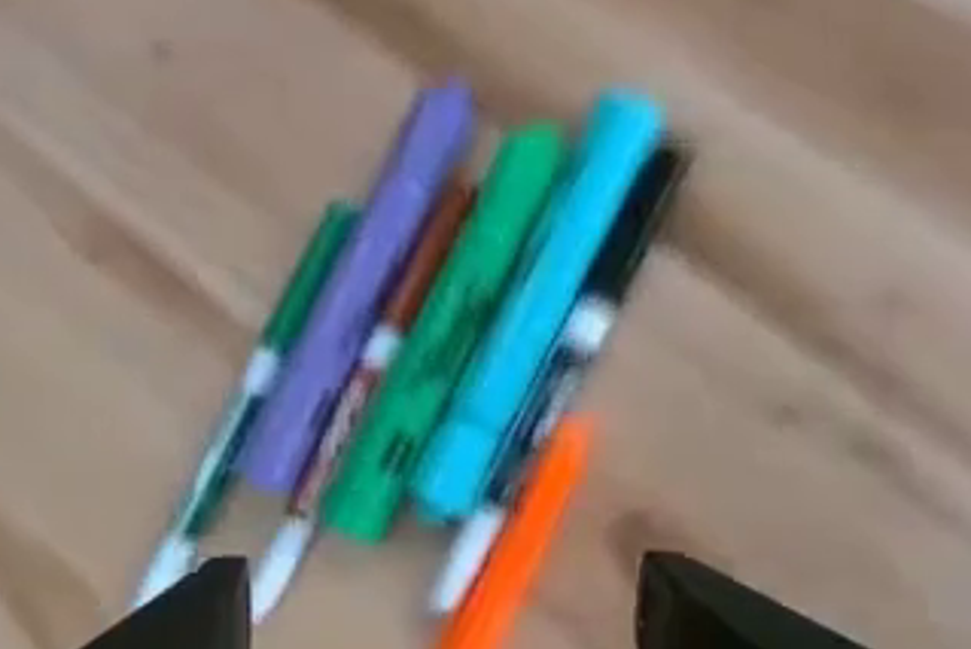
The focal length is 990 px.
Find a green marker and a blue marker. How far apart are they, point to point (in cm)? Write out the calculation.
Green marker: at (366, 489), depth ≈ 26.7 cm
Blue marker: at (625, 123), depth ≈ 25.1 cm
Offset across the image ≈ 11.4 cm
Depth offset = 26.7 - 25.1 = 1.6 cm
Total distance = √(offset across the image² + depth offset²) = √(11.4² + 1.6²) = 11.5 cm
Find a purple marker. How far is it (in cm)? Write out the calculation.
Location: (427, 150)
Edge pixels: (259, 489), (461, 83)
Size in pixels = √((461 - 259)² + (489 - 83)²) = 453 px
Real size ≈ 12.4 cm
Distance = focal length × real size / size in pixels = 990 × 12.4 / 453 = 27.1 cm
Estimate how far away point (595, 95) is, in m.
0.268
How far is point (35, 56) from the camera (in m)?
0.323
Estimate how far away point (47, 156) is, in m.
0.320
